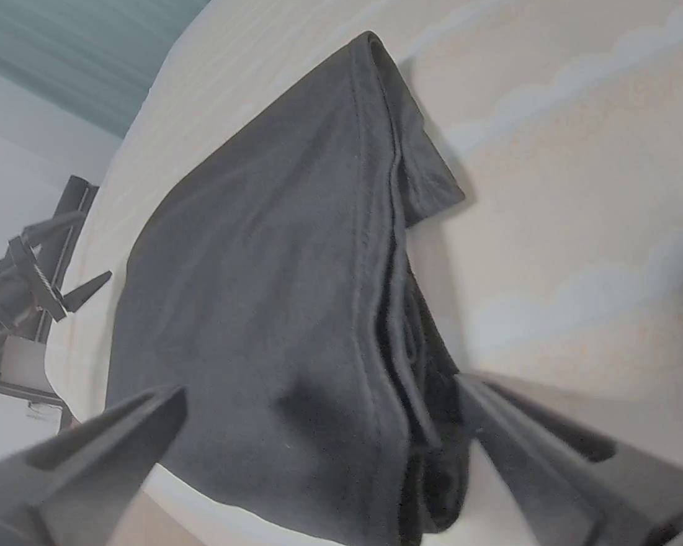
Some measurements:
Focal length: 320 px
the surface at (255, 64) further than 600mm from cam No
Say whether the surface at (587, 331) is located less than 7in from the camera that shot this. Yes
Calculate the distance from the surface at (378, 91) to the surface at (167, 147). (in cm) 42.2cm
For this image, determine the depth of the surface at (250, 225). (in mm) 171mm
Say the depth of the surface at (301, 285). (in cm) 14.0cm
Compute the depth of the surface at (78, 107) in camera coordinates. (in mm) 1673mm
